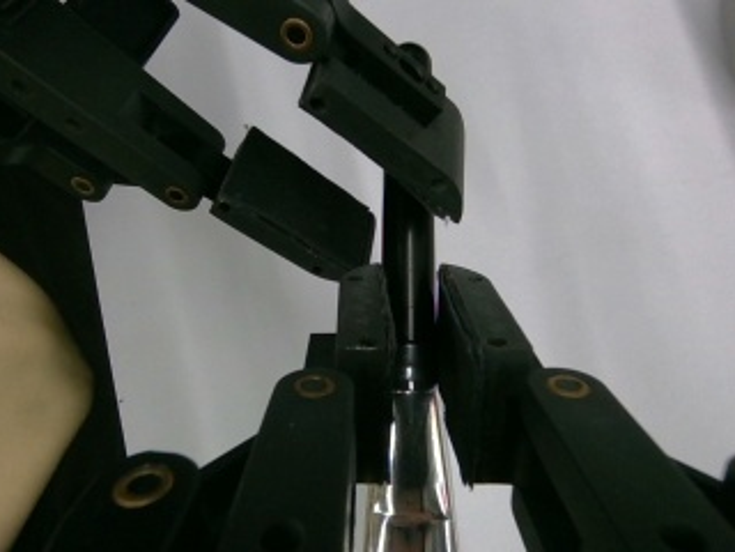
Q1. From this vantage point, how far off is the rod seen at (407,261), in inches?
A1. Roughly 3.6 inches.

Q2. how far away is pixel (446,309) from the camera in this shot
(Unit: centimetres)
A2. About 8.9 centimetres from the camera.

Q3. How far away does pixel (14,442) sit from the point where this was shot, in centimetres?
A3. I'd say 27.9 centimetres.

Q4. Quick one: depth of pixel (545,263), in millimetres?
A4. 214 millimetres from the camera.

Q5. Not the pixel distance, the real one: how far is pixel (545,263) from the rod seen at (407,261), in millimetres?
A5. Just about 141 millimetres.

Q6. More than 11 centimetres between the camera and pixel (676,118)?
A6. Yes

